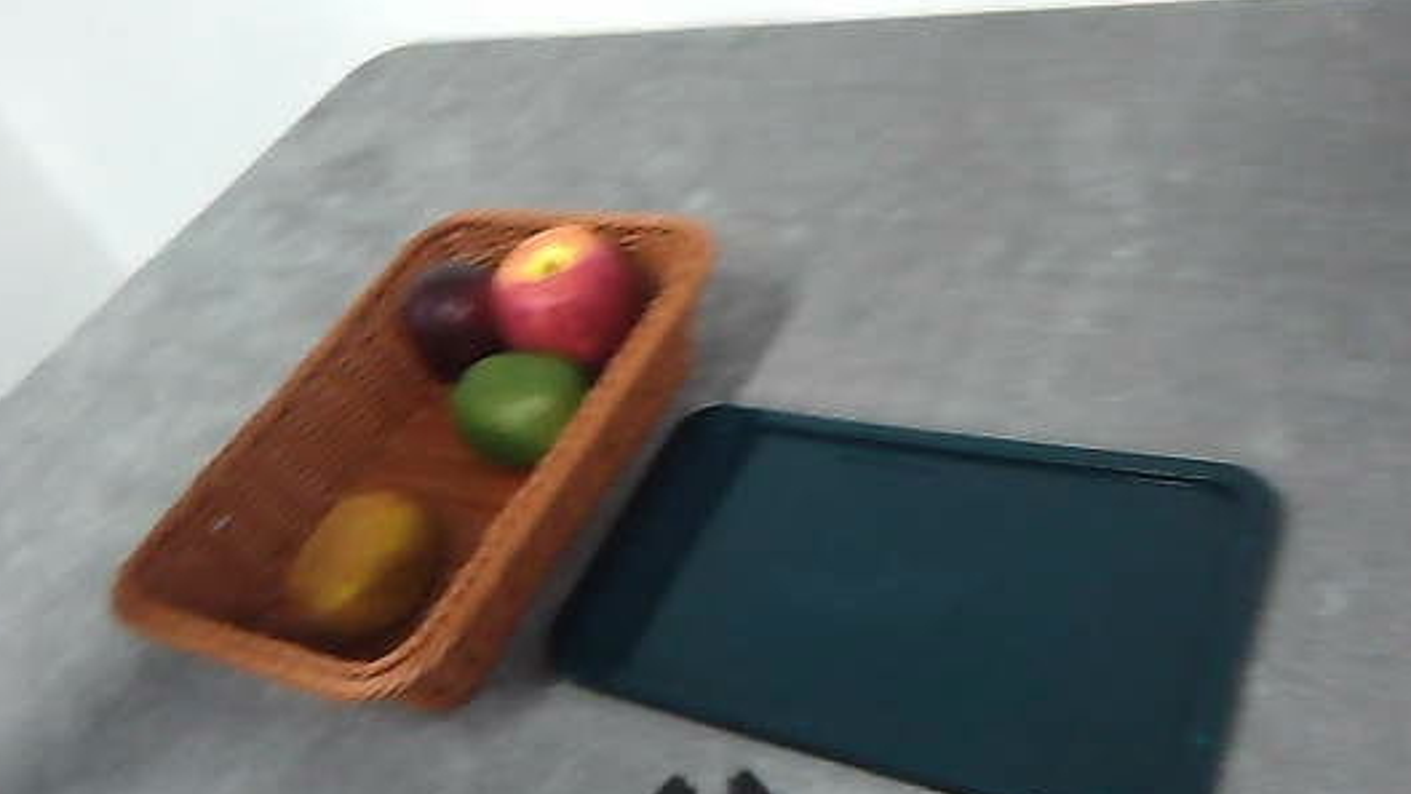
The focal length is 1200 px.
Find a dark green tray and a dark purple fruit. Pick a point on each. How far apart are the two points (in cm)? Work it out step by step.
Dark green tray: at (995, 621), depth ≈ 45.6 cm
Dark purple fruit: at (450, 300), depth ≈ 59.8 cm
Offset across the image ≈ 27.9 cm
Depth offset = 59.8 − 45.6 = 14.2 cm
Distance = √(offset across the image² + depth offset²) = √(27.9² + 14.2²) = 31.3 cm
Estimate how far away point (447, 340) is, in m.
0.602
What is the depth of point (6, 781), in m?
0.568
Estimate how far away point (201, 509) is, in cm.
56.5
